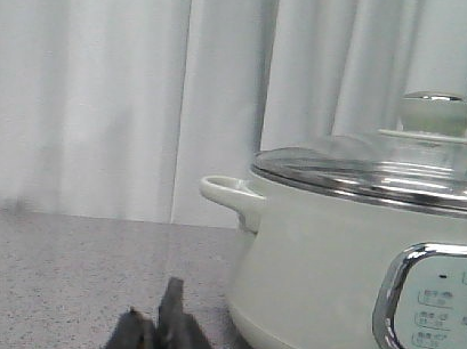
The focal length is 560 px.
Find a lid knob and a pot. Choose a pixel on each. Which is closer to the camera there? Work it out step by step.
Lid knob: pixel (427, 111), depth ~ 37.4 cm
Pot: pixel (379, 287), depth ~ 30.3 cm
Comparison: 30.3 < 37.4
Answer: pot
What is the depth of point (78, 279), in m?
0.535
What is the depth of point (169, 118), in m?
0.757
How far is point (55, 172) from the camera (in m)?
0.777
